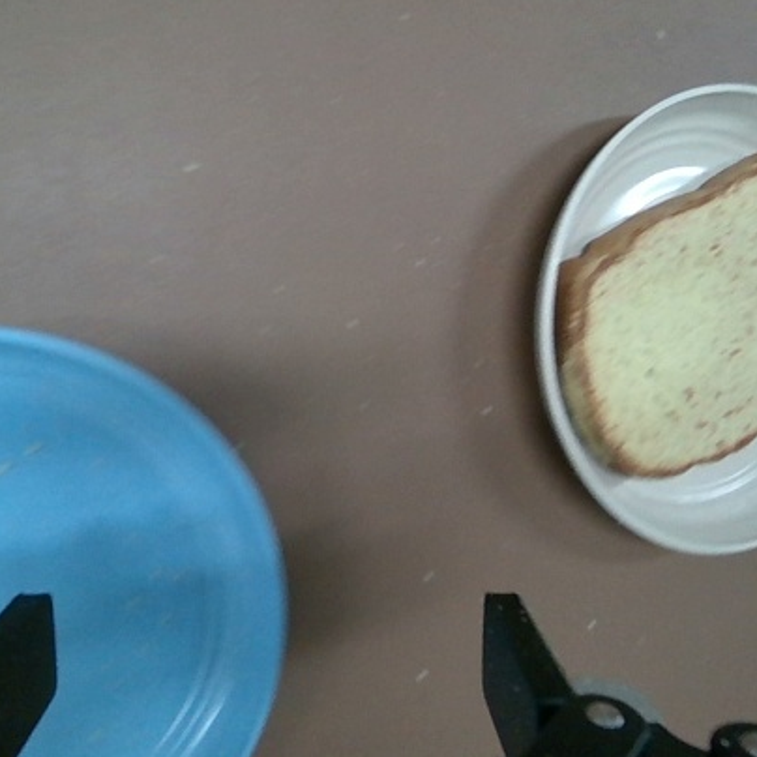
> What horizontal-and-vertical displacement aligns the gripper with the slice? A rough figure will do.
right: 7 inches, up: 2 inches
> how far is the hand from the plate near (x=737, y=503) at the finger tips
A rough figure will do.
10 inches
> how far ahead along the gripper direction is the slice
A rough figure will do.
6 inches
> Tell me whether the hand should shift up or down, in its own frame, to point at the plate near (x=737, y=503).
down
